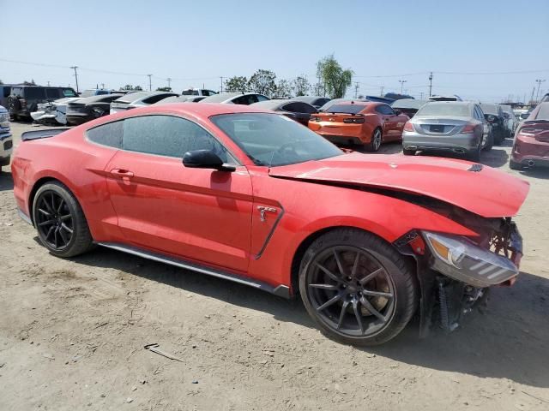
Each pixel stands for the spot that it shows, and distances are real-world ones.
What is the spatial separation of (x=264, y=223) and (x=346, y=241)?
1.98ft

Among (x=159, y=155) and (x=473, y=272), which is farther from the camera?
(x=159, y=155)

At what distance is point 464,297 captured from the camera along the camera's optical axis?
261cm

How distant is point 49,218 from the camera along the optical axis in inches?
161

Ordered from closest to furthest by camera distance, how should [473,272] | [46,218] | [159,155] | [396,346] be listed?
[473,272] < [396,346] < [159,155] < [46,218]

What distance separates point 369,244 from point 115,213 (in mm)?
2236

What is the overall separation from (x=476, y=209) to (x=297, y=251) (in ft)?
3.68

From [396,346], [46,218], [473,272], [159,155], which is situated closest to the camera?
[473,272]

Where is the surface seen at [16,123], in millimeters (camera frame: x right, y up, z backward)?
(-12388, 3937, -20219)

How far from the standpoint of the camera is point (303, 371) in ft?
8.28

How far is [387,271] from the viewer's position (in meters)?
2.51

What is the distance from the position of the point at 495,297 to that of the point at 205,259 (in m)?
2.34

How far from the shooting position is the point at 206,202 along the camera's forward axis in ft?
10.2

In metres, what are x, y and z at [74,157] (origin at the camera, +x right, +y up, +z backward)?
(-1.83, 0.44, -3.85)

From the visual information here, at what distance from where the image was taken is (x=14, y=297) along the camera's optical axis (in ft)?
11.0

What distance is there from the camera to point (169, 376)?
2.47 metres

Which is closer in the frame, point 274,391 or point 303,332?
point 274,391

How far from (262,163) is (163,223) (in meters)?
0.97

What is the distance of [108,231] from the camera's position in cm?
371

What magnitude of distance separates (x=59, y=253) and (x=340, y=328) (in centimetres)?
286

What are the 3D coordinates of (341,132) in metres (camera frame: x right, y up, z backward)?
(1.68, 1.83, -10.50)

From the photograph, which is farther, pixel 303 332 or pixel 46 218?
pixel 46 218

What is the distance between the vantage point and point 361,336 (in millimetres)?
2674
